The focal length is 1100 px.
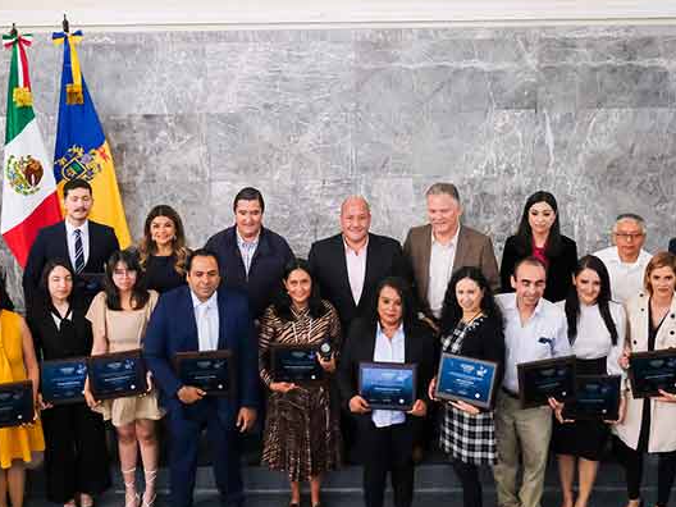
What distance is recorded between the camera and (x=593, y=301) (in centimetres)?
588

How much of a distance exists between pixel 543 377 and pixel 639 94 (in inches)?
135

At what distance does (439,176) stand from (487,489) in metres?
2.71

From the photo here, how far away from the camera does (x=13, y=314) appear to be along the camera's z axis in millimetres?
5942

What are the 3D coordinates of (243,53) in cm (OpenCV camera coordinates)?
(-70, -149, 825)

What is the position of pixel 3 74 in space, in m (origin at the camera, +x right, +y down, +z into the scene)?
(-2.52, -1.34, 8.24)

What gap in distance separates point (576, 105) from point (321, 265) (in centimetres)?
293

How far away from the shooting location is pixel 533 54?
326 inches

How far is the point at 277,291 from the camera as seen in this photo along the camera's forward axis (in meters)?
6.20

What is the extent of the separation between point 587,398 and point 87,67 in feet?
14.8

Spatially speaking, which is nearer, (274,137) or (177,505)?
(177,505)

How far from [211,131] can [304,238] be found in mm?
1113

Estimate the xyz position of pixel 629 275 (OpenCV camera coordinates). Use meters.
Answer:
(1.66, 0.13, 6.38)

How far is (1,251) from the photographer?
870 centimetres

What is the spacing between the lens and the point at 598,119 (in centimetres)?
843

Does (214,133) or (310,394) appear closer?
(310,394)

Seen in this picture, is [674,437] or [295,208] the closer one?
[674,437]

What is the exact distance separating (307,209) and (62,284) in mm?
3026

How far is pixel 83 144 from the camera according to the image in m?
8.15

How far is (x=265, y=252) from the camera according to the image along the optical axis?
21.7ft

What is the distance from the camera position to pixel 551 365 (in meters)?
5.74
